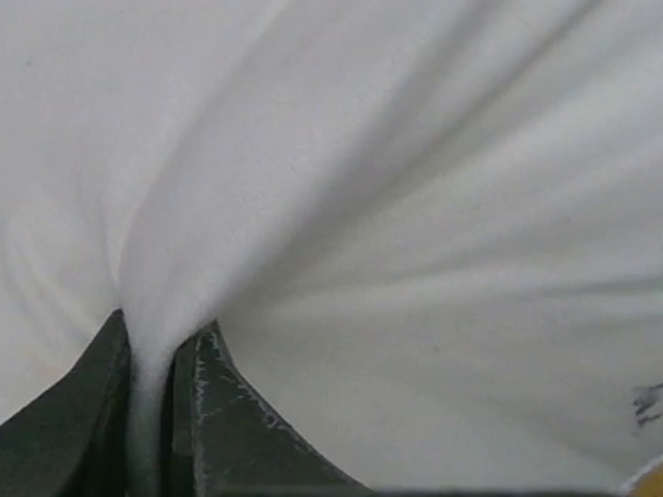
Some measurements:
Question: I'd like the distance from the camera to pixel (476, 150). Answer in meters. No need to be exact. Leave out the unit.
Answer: 0.16

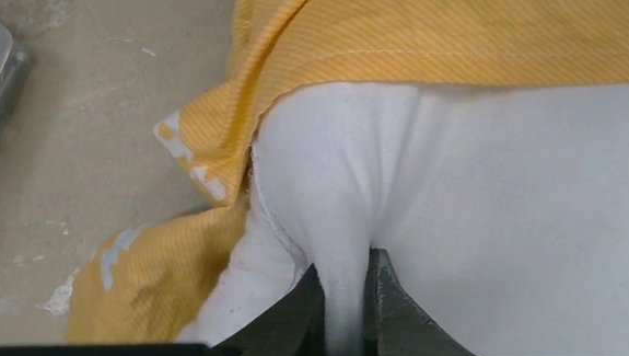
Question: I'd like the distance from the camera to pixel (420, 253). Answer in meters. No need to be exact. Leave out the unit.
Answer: 0.14

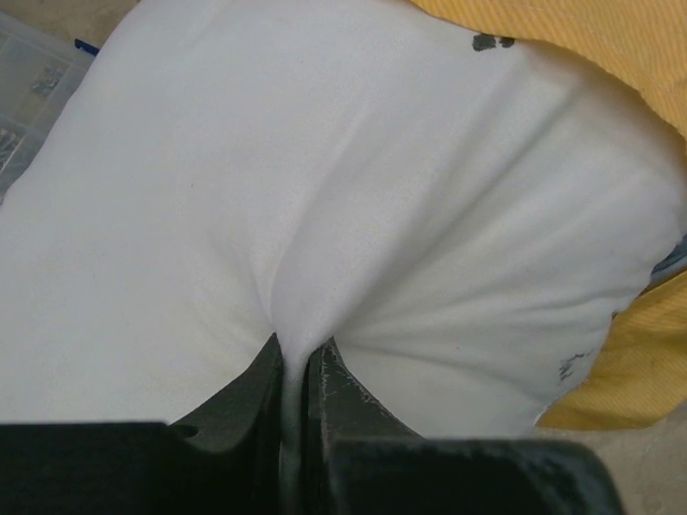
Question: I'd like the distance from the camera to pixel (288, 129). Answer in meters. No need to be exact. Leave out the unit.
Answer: 0.16

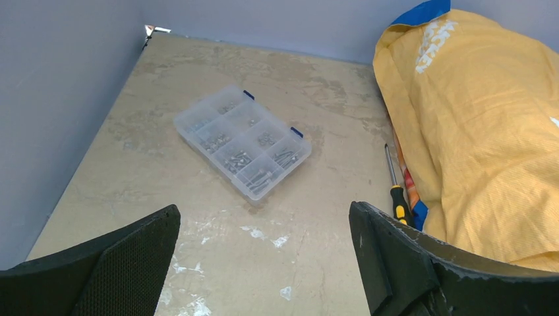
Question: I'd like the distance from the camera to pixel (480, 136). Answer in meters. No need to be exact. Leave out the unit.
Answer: 0.37

